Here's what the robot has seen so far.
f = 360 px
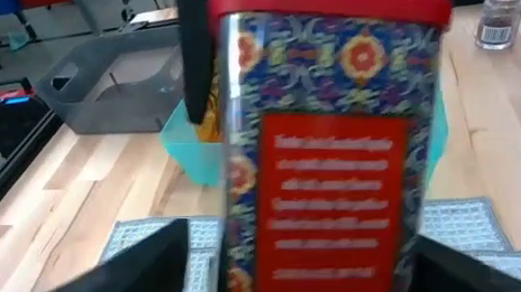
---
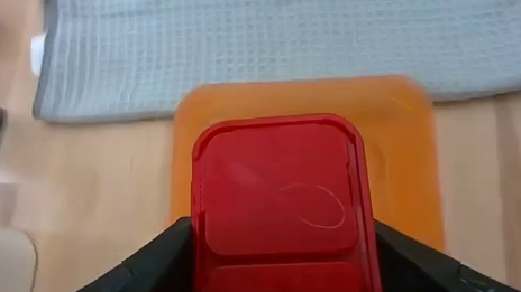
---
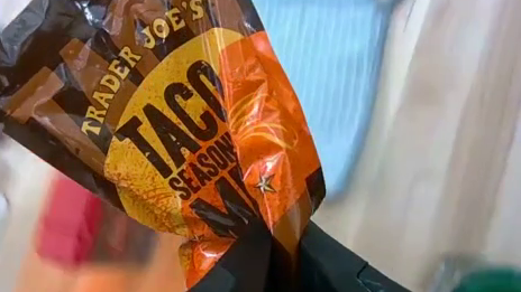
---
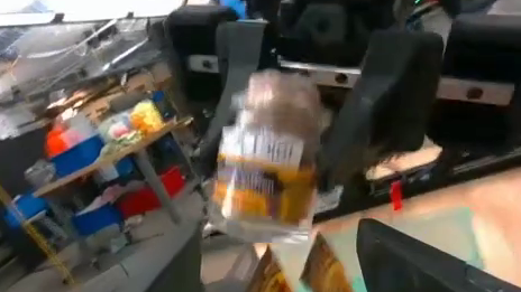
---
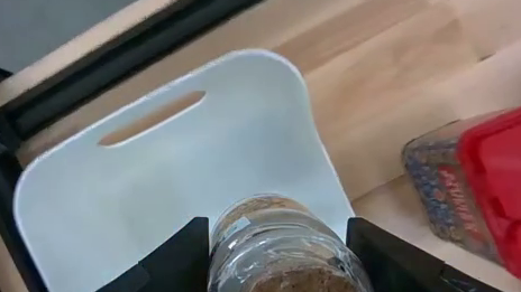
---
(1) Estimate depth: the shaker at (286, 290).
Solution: about 7.1 centimeters
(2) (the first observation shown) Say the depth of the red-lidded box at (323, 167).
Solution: about 7.1 centimeters
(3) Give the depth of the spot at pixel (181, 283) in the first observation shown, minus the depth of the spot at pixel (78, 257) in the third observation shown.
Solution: -14.7 centimeters
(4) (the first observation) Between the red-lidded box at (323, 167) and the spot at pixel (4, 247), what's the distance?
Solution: about 43.9 centimeters
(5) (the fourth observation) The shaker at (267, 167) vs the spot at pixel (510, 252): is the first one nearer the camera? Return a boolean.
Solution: true
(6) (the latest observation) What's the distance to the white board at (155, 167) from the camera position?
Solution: about 22.9 centimeters
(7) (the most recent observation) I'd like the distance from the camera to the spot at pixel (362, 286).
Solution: about 7.5 centimeters
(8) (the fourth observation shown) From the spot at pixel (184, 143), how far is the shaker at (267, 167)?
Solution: about 367.9 centimeters
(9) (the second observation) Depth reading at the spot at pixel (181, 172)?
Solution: about 18.2 centimeters
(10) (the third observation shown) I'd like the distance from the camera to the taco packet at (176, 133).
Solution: about 11.0 centimeters
